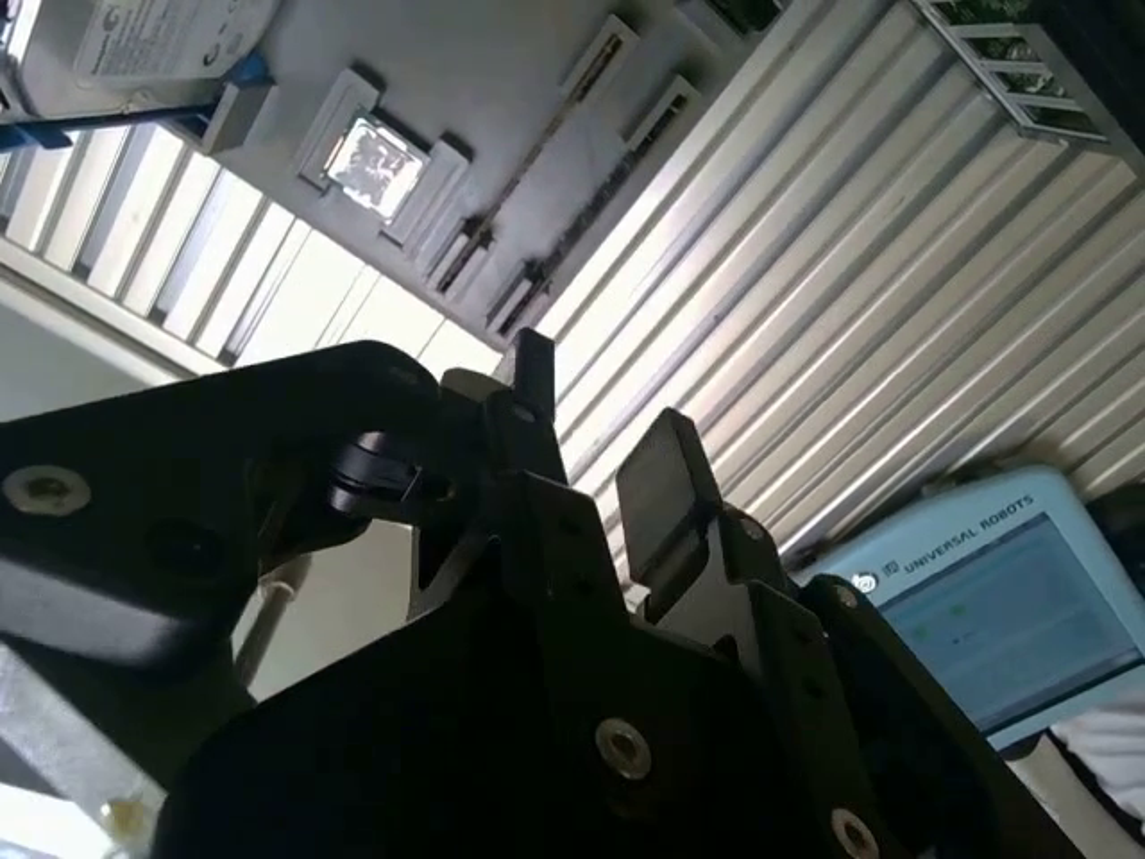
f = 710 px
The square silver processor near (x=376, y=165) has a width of 37 millimeters.
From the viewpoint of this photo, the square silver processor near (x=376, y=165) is 317 millimeters away.
